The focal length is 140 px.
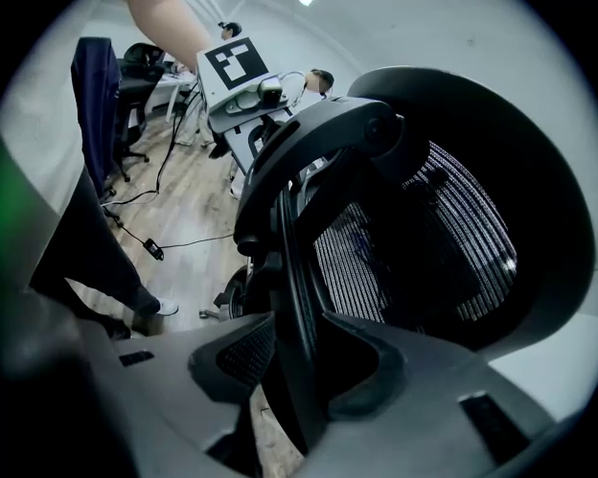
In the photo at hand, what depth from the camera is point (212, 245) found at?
3.528 ft

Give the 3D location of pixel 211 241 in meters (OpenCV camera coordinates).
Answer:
(-0.720, 0.024, 1.088)

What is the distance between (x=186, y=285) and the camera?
0.80 meters

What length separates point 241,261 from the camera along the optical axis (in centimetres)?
115.8

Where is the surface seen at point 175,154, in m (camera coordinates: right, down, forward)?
(-1.503, -1.024, 1.303)

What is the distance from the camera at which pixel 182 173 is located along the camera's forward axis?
124.3cm

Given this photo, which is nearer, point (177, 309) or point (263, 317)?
point (263, 317)

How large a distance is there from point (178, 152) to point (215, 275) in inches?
65.07

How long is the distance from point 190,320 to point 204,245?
56.3cm

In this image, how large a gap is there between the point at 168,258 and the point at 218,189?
0.95 metres

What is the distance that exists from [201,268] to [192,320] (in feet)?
1.20

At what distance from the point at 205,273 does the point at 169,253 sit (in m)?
0.31

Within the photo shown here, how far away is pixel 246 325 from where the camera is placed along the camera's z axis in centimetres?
6.9

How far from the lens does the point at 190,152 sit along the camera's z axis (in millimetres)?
1459

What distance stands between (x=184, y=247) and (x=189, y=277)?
0.783 feet

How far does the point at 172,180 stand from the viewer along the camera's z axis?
1120 millimetres

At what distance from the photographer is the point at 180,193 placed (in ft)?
3.68

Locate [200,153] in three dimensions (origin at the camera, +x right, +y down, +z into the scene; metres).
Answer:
(-1.331, -1.151, 1.576)

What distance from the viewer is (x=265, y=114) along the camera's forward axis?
0.501ft
